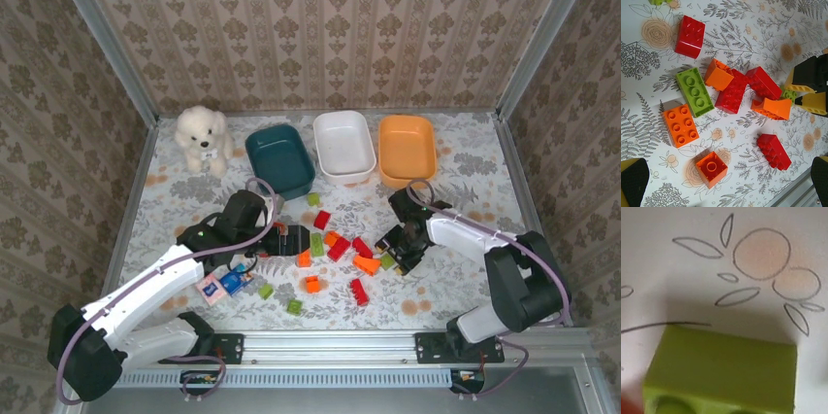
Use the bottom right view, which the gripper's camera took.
(1) what is distance between point (635, 254) and the small green lego seen at (719, 409)
Give it in cm.
Solution: Just about 3.7cm.
(2) I'd like the distance from the camera to point (750, 358). Give it in cm.
Solution: It's roughly 9.6cm from the lens.
(3) Please report the distance between the lens and point (678, 384). Give it in cm.
Solution: Roughly 9.0cm from the viewpoint.
(4) If I'm looking through this camera, how far away is the small green lego seen at (719, 409), in cm?
Solution: Close to 9.0cm.
